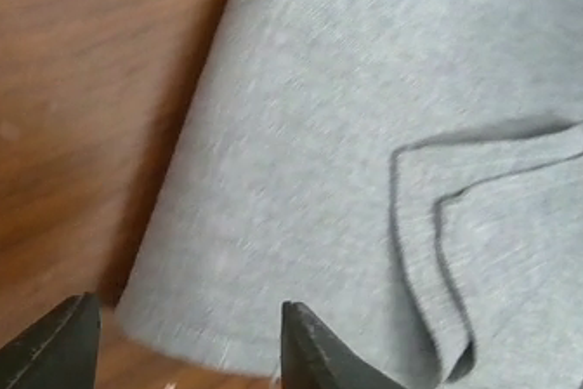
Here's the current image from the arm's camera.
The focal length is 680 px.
To be level with the cloth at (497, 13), the gripper must still advance 5.4 in.
For the fingers to line up with the cloth, the hand should shift 4.3 in to the right.
